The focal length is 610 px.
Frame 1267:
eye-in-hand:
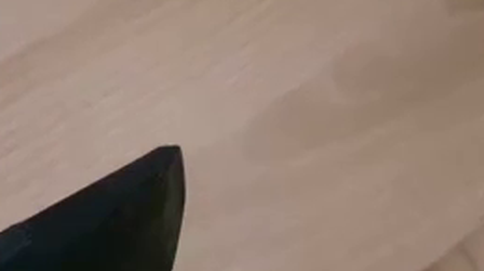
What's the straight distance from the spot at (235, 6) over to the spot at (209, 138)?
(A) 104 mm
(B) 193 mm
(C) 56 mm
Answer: C
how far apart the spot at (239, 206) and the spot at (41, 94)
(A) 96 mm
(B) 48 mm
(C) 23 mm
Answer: A
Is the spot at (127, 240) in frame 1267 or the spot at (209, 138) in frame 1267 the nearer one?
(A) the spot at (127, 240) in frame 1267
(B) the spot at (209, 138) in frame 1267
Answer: A
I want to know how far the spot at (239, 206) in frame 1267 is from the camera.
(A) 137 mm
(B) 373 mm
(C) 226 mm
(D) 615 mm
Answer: C
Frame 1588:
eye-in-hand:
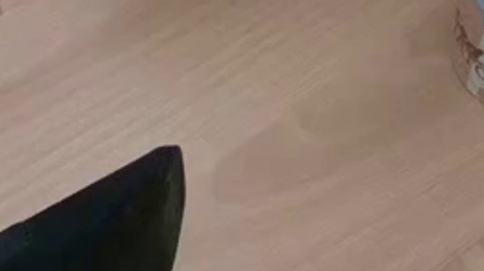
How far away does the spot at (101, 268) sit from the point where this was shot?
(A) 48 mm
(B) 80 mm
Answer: B
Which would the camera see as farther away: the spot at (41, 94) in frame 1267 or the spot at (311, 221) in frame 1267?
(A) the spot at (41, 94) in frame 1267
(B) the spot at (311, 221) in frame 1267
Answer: A
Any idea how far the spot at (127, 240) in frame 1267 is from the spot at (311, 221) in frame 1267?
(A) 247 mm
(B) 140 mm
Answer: B
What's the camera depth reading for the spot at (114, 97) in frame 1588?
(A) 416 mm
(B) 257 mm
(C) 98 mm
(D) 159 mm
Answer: B
